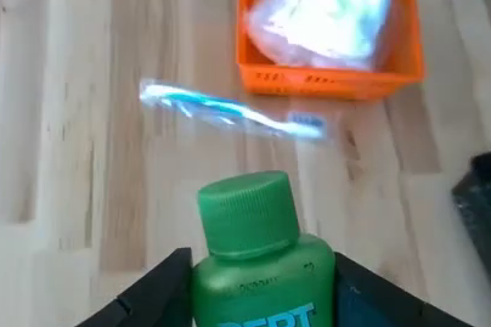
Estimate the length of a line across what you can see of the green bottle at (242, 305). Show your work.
Physical size ≈ 3.3 cm
Edge pixels: (193, 312), (333, 294)
Apparent size = √((333 − 193)² + (312 − 294)²) = 141 px
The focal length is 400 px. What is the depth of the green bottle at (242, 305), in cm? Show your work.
Depth = focal length × physical size / apparent size = 400 × 3.3 / 141 = 9.4 cm
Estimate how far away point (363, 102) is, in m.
0.365
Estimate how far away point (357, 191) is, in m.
0.342
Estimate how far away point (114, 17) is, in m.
0.372
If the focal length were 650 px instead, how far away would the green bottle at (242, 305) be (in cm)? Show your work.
Depth = focal length × physical size / apparent size = 650 × 3.3 / 141 = 15.2 cm
